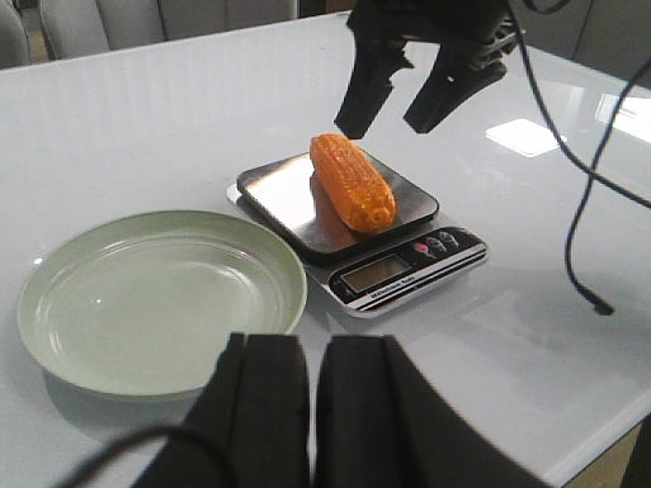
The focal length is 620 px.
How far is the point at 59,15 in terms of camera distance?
3.294 feet

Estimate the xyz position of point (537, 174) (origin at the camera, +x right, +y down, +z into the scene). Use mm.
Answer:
(223, -74, 661)

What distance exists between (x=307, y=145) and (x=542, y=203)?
25.4 cm

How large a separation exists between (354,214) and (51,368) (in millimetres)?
231

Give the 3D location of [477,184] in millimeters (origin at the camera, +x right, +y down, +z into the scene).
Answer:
(155, -61, 638)

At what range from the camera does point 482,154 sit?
69.1 centimetres

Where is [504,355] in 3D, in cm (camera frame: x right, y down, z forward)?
(12.7, 7.9, 44.7)

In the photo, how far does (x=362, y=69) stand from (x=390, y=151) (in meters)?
0.290

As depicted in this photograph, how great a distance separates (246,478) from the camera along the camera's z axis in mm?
77

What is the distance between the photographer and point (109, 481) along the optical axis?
351 mm

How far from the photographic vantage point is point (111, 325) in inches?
17.17

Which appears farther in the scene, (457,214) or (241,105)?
(241,105)

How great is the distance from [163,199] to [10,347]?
207mm

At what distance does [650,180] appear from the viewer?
665 mm

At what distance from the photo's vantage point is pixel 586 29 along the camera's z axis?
1092 millimetres

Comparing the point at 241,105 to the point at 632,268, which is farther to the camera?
the point at 241,105

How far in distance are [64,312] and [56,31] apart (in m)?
0.735

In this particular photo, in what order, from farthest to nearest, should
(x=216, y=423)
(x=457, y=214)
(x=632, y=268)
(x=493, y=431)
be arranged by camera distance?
(x=457, y=214) → (x=632, y=268) → (x=493, y=431) → (x=216, y=423)

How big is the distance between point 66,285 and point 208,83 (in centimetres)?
43.5

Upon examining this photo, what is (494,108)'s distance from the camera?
793 millimetres

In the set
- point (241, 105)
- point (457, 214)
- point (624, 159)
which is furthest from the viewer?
point (241, 105)

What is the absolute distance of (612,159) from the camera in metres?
0.697
